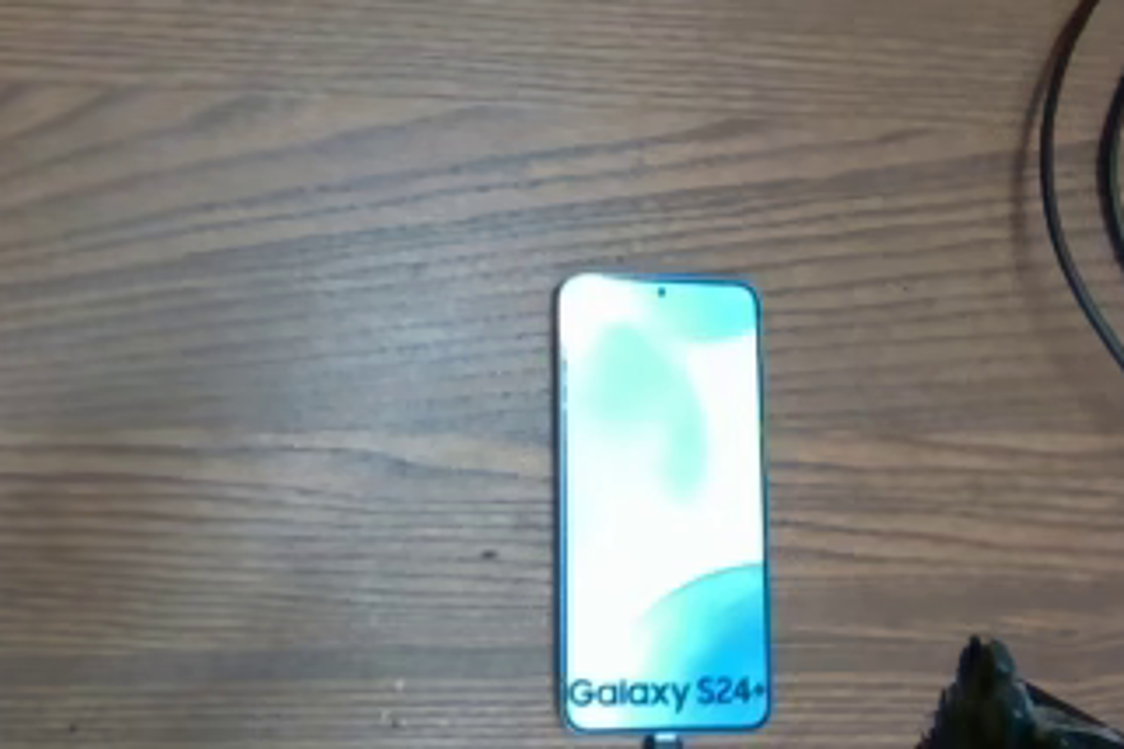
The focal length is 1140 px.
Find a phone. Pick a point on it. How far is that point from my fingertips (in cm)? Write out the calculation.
Where the fingertips would meet: pixel (397, 726), depth: about 9.5 cm
Phone: pixel (660, 362), depth: about 40.8 cm
Ahead = object depth - fingertip depth = 40.8 - 9.5 = 31.3 cm
Right of the fingertips: about 9.1 cm
Down from the fingertips: about -2.0 cm
Distance = sqrt(ahead^2 + right^2 + down^2) = sqrt(31.3^2 + 9.1^2 + (-2.0)^2) = 32.7 cm
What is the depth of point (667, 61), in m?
0.434
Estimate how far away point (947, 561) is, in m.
0.423
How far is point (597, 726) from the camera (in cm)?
38.7
